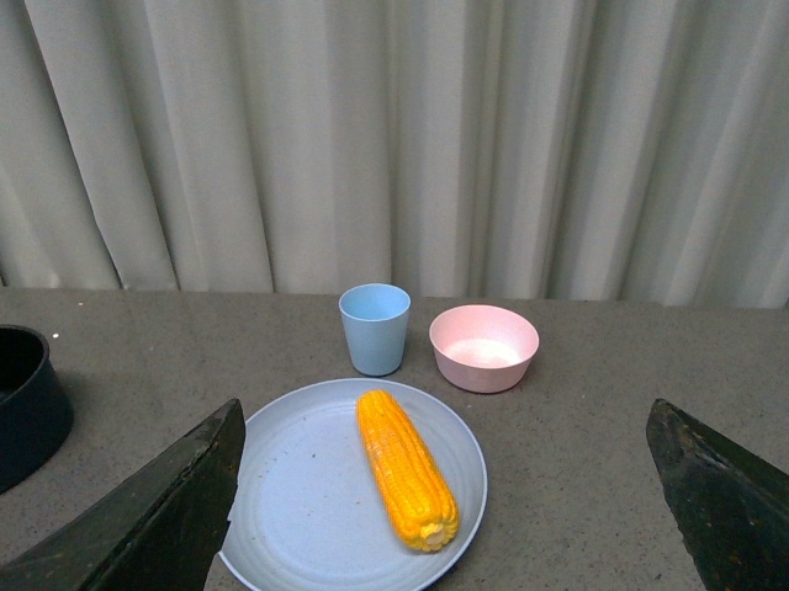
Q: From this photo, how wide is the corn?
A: Somewhere near 4.8cm.
